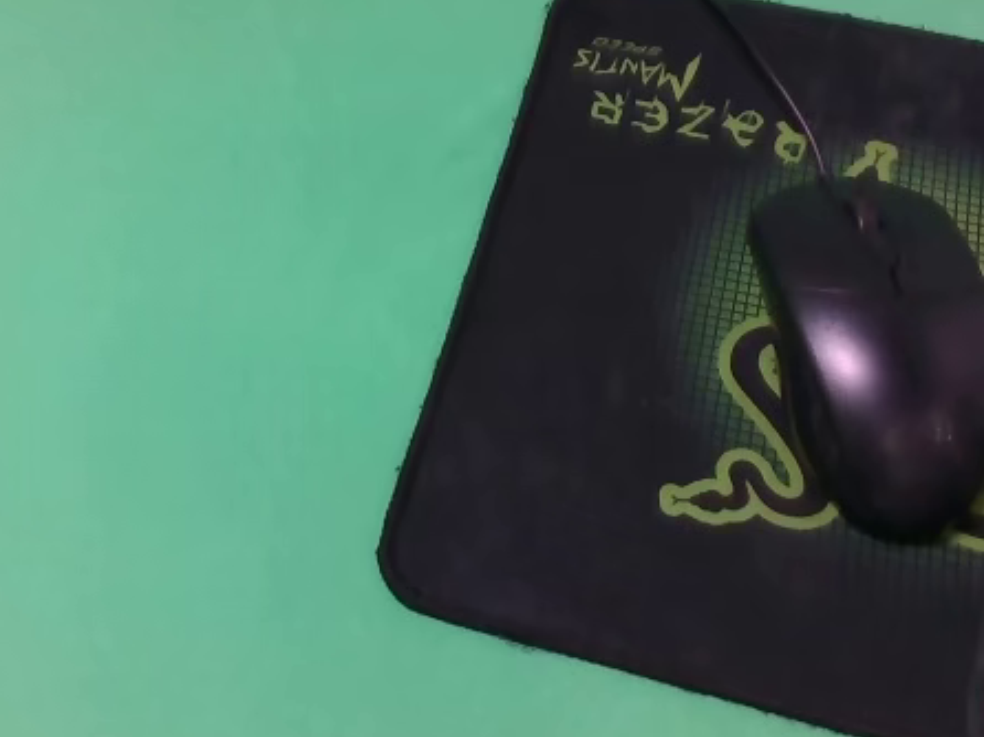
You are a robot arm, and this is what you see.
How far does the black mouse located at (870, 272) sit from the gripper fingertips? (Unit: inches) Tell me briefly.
Roughly 11.4 inches.
